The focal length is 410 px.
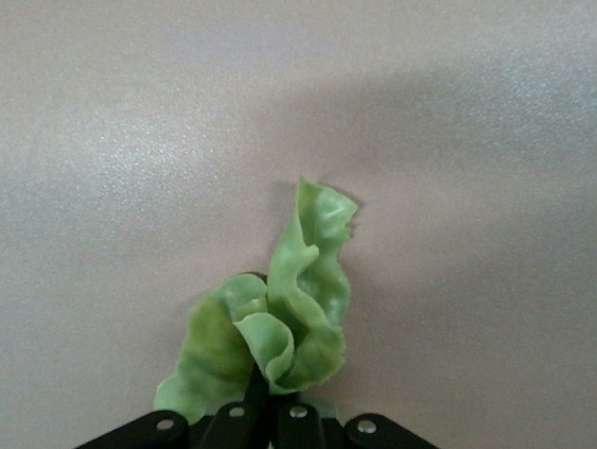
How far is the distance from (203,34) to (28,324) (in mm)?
127

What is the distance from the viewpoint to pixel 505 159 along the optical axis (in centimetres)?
13.8

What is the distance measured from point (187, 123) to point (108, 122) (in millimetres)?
27

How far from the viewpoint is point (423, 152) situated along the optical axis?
0.139 metres

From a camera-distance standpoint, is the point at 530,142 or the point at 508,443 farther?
the point at 508,443

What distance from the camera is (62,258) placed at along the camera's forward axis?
15.3 centimetres

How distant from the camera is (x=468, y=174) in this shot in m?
0.139

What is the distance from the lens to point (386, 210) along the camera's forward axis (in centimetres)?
14.3

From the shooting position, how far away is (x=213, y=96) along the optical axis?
13.9cm

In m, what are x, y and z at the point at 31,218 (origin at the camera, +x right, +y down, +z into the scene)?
(-0.098, -0.002, 0.150)

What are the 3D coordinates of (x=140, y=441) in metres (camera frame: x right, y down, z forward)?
(-0.041, 0.057, 0.105)

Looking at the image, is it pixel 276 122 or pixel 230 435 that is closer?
pixel 230 435

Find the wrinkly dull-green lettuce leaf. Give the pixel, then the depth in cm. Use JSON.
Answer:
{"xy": [279, 324], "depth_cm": 13.0}

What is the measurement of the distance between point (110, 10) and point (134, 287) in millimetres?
95

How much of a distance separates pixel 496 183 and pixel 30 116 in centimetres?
16.2

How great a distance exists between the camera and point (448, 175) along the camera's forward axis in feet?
0.459

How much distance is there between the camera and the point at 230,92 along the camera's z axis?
13.9cm

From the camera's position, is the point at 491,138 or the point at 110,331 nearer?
the point at 491,138
